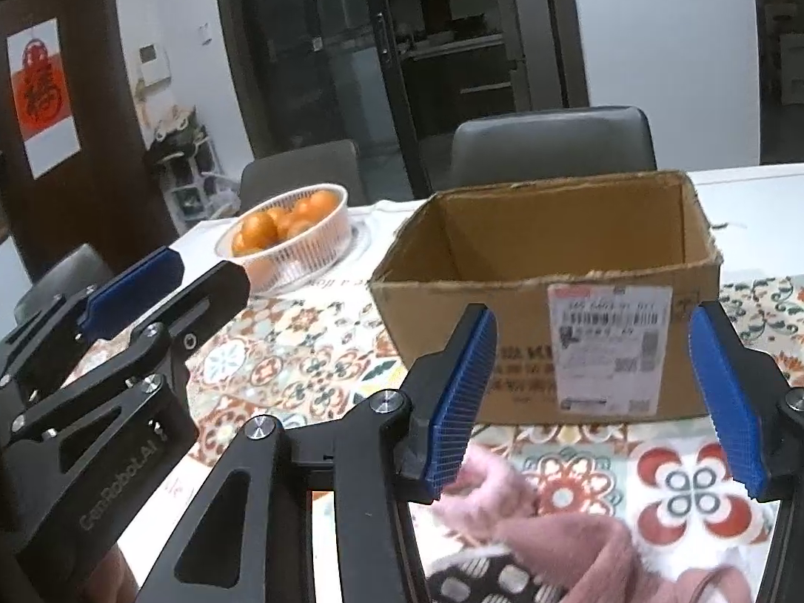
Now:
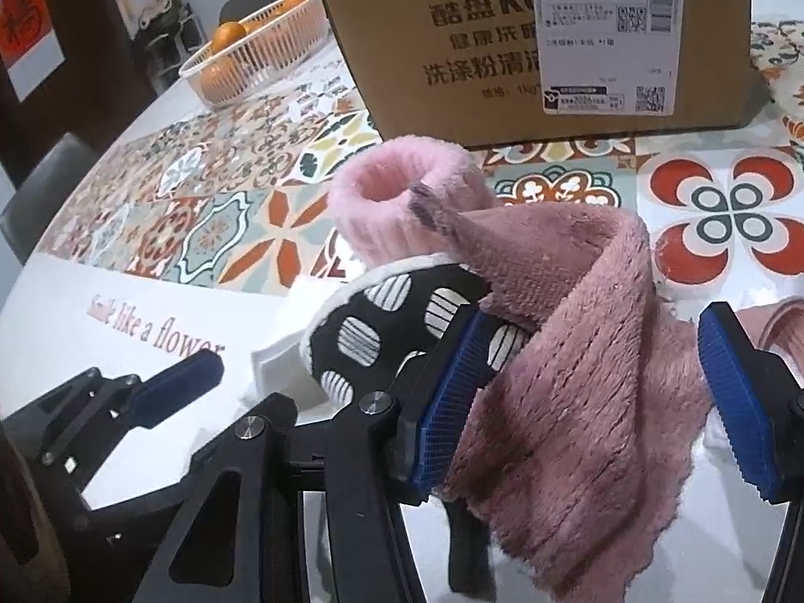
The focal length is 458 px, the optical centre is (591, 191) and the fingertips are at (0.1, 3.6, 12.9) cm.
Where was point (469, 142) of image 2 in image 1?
[501, 422]
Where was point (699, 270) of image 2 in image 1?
[666, 535]
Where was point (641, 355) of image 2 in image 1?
[625, 601]
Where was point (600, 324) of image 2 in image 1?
[601, 593]
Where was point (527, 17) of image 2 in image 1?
[548, 361]
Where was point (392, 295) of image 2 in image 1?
[477, 569]
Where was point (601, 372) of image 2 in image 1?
out of view
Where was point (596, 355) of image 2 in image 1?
out of view
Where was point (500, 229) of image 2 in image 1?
[540, 539]
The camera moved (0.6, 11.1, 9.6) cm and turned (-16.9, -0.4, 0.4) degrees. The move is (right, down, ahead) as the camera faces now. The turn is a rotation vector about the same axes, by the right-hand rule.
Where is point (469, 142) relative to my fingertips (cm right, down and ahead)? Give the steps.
In image 1: (501, 422)
Lens distortion: too large to triangulate
Depth by eye ~ 27.4 cm
Right of the camera ~ -7.6 cm
Down from the camera ~ -3.0 cm
From the fingertips = (right, down, depth) - fingertips = (-7.6, -3.0, 27.4) - (0.1, 3.6, 12.9) = (-7.7, -6.6, 14.5) cm
Is that point where the fingertips would close? no
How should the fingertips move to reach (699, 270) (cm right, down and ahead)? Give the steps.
In image 1: (666, 535)
Lens distortion: too large to triangulate
Depth by eye ~ 19.0 cm
Right of the camera ~ 4.6 cm
Down from the camera ~ 3.4 cm
From the fingertips = (right, down, depth) - fingertips = (4.6, 3.4, 19.0) - (0.1, 3.6, 12.9) = (4.5, -0.2, 6.1) cm
Is that point where the fingertips would close? no
